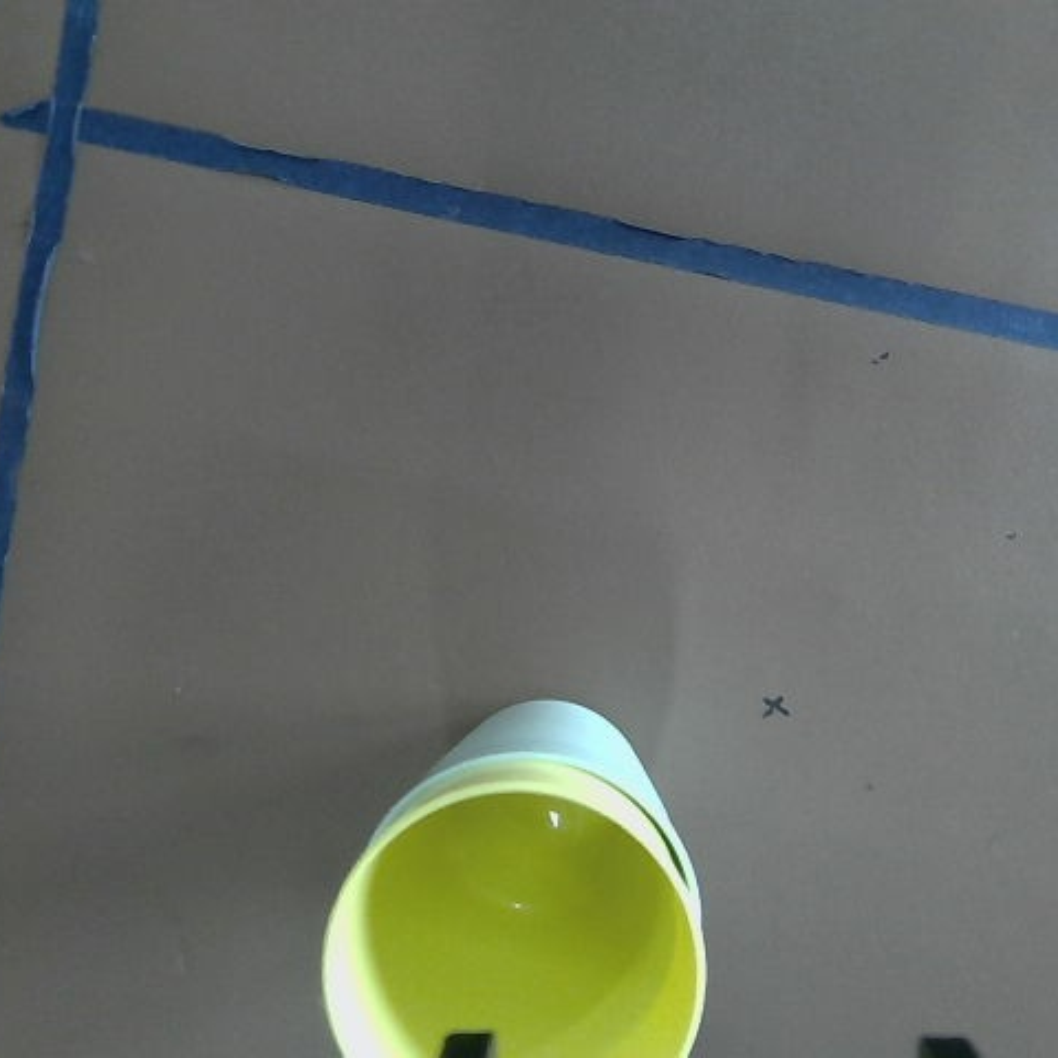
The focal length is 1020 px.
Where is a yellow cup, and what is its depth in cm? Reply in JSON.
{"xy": [519, 904], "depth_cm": 28.8}
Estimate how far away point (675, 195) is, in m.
0.29
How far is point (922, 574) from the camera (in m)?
0.30
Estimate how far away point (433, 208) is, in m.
0.29
